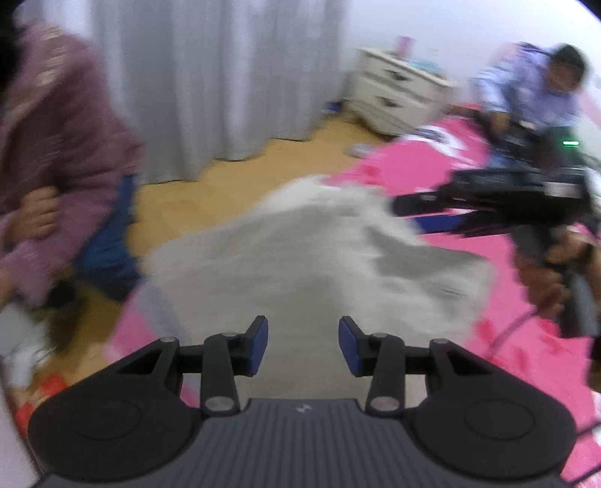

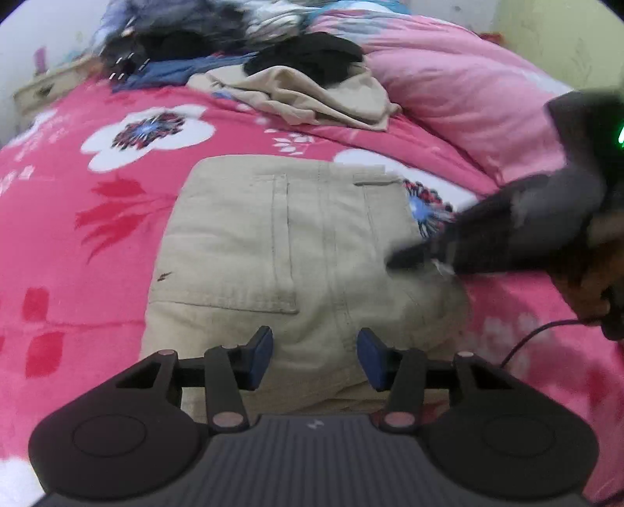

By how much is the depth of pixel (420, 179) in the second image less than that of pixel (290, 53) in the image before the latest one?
70.1cm.
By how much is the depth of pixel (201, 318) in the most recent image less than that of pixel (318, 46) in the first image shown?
93.9cm.
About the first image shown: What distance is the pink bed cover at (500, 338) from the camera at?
About 35.0cm.
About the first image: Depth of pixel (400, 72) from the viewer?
About 122.5cm.
